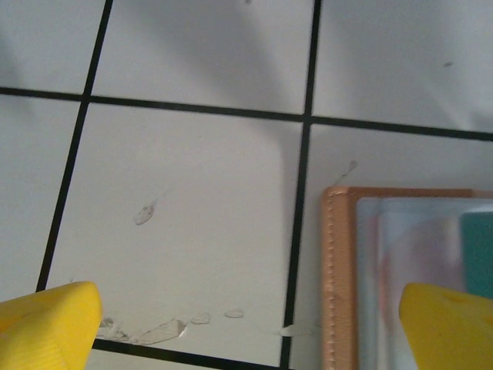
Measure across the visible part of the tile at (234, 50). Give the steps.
True size ≈ 9.5 cm
Opposite edges: (104, 39), (307, 57)
Size in pixels = sqrt((307 - 104)^2 + (57 - 39)^2) = 204 px
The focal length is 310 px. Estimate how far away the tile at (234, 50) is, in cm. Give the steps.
Depth = focal length * true size / size in pixels = 310 * 9.5 / 204 = 14.4 cm
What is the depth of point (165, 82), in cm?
13.7
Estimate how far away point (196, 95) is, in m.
0.135
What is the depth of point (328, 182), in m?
0.124
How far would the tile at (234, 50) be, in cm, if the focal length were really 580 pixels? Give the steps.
Depth = focal length * true size / size in pixels = 580 * 9.5 / 204 = 27.0 cm
